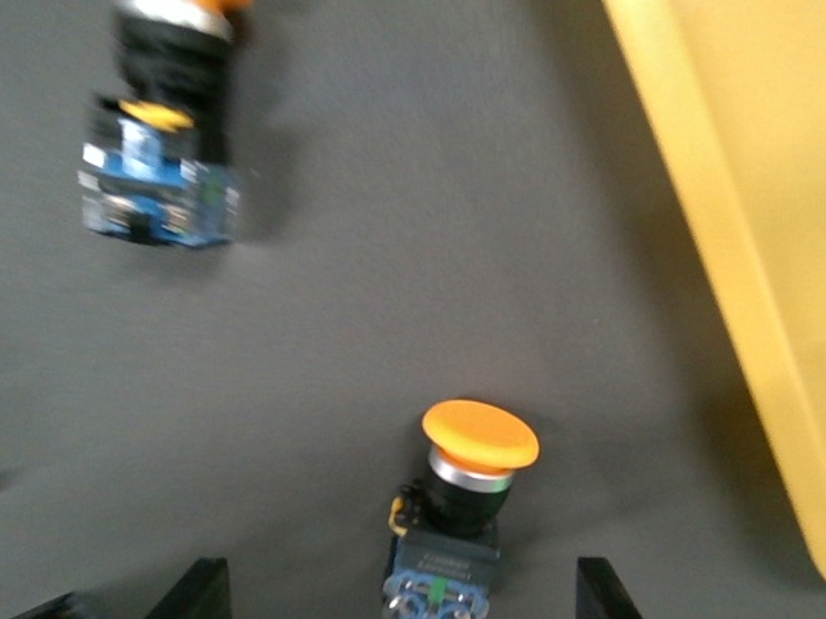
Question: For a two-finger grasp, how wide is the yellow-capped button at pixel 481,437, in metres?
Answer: 0.038 metres

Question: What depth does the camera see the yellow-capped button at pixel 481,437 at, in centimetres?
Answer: 19.2 centimetres

